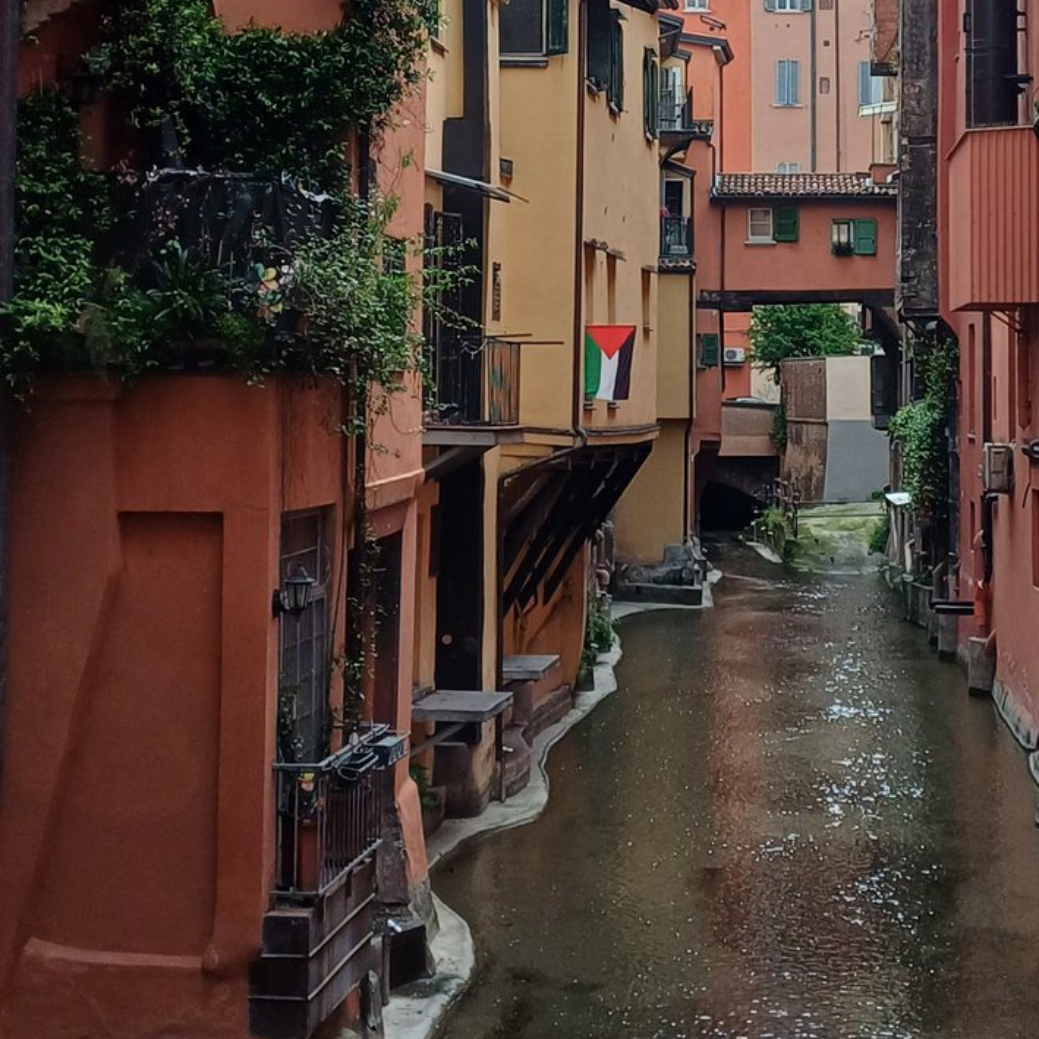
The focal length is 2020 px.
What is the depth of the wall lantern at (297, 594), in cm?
1042.2
